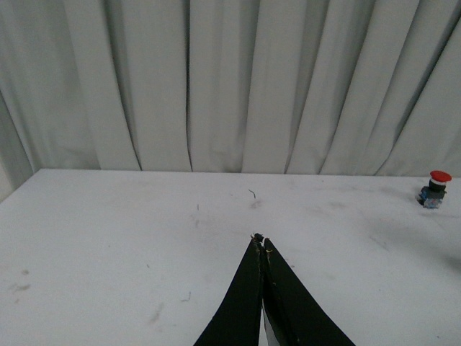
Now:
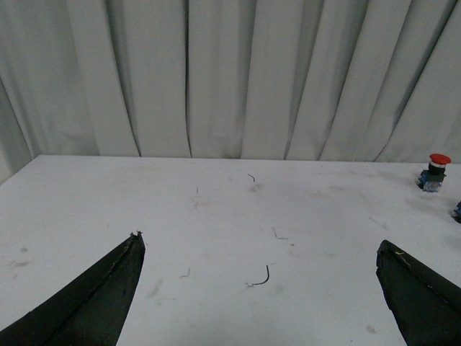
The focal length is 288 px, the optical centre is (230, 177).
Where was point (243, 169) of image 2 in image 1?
[243, 184]
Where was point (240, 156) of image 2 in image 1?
[240, 170]
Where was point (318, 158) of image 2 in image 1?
[318, 173]
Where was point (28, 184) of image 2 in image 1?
[29, 200]
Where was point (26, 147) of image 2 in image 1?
[27, 161]
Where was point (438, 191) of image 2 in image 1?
[438, 207]
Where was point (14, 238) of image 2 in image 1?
[15, 259]
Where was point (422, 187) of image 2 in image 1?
[422, 203]
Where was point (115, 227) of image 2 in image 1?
[116, 247]
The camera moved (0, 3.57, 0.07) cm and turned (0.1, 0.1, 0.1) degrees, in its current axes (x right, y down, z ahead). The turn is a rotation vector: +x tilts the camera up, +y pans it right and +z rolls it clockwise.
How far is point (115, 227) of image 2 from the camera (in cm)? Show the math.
Same point in image 1: (116, 247)
Lens distortion: small
Corrected for the turn = (116, 247) rotated by (-0.1, -0.1, -0.1) degrees = (115, 248)
Disparity in y = 248 - 227 = 21 px
Pixels from centre = 248 - 177 = 71 px
Depth = (focal length × move down - pixels from centre × move ahead) / disparity = (288 × 3.57 - 71 × 0.07) / 21 = (1028.16 - 4.97) / 21 = 1023.19 / 21 = 48.7 cm
